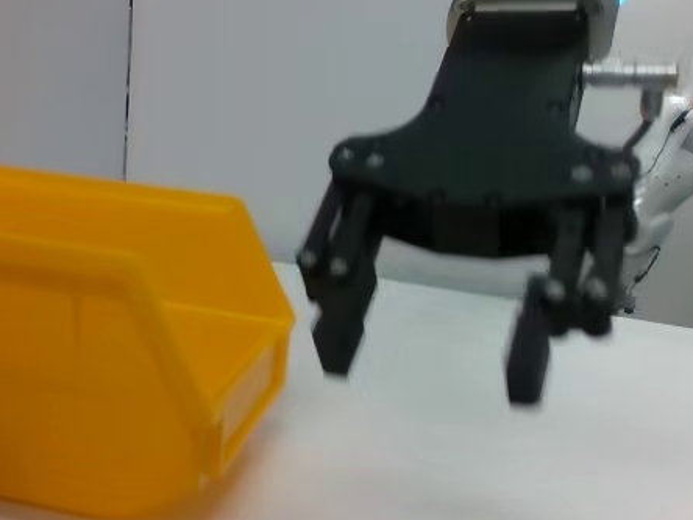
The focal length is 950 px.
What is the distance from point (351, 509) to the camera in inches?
17.02

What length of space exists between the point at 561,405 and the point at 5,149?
43.4 cm

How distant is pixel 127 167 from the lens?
35.12 inches

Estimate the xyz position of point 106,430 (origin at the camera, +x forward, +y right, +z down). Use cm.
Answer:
(38.2, -9.7, 6.9)

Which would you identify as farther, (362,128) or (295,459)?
(362,128)

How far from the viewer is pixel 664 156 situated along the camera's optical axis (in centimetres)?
189.7

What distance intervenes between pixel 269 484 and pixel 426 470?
8.2 centimetres

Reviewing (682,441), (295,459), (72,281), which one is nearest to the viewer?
(72,281)

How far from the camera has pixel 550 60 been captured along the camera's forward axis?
0.370 m

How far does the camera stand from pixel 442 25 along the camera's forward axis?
0.810 meters

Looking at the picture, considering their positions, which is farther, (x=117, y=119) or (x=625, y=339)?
(x=117, y=119)

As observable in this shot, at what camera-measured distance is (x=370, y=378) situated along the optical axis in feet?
1.945

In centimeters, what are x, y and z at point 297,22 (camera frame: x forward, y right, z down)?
(83.1, -4.3, -20.9)

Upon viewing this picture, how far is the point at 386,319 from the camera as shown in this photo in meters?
0.716

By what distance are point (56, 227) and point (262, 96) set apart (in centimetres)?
38.5

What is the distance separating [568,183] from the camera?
322 mm

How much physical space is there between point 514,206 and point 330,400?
0.858 ft

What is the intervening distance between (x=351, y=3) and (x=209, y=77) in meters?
0.145

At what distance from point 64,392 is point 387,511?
0.506ft

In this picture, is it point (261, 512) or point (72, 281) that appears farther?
point (261, 512)

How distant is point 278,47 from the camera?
33.03 inches

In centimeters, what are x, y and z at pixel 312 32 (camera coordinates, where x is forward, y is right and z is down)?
(83.1, -2.9, -20.1)

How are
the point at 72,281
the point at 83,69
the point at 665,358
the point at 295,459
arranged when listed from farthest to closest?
1. the point at 83,69
2. the point at 665,358
3. the point at 295,459
4. the point at 72,281
